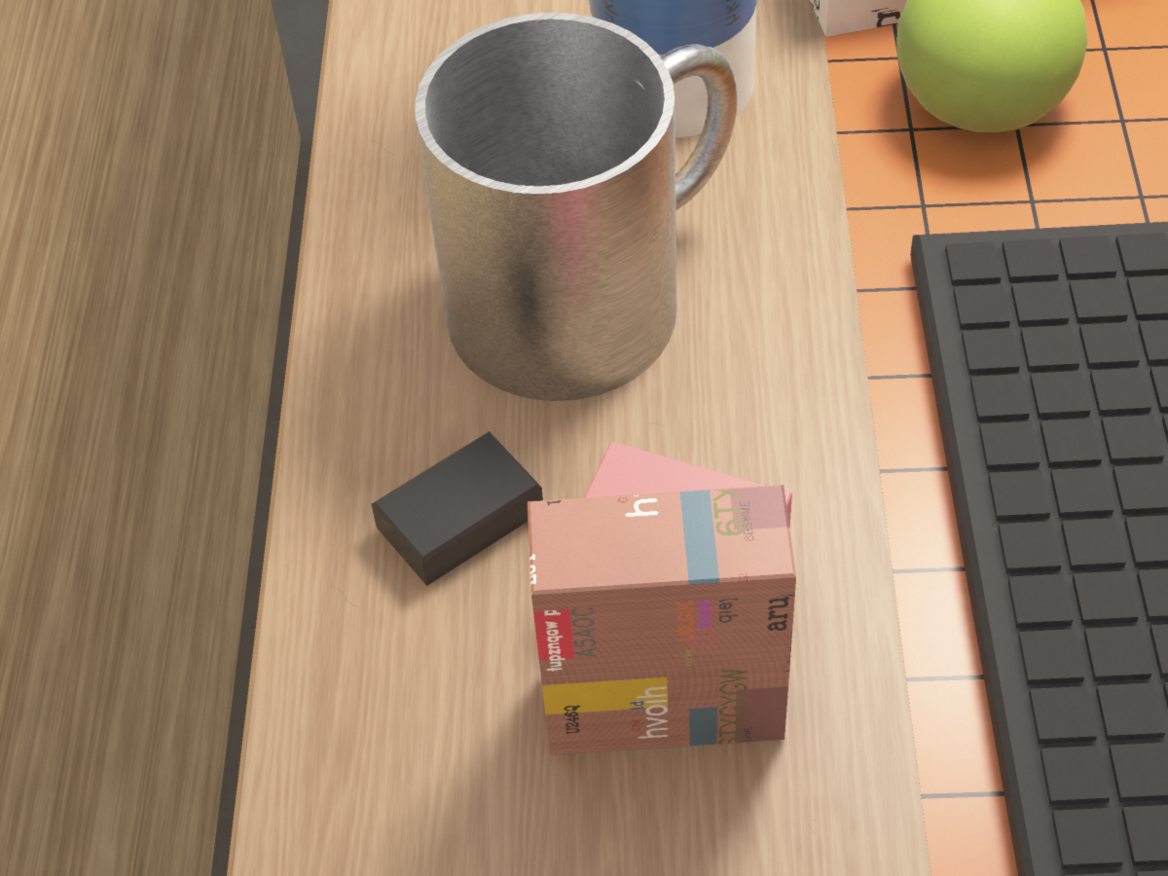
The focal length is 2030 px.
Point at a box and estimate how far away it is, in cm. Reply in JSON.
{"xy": [663, 617], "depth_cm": 53.0}
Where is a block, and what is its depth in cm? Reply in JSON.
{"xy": [456, 507], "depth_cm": 62.4}
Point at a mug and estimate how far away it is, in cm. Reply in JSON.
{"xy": [570, 248], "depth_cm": 60.9}
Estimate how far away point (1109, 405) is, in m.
0.63
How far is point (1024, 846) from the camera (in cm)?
54.9
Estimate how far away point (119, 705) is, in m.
1.33
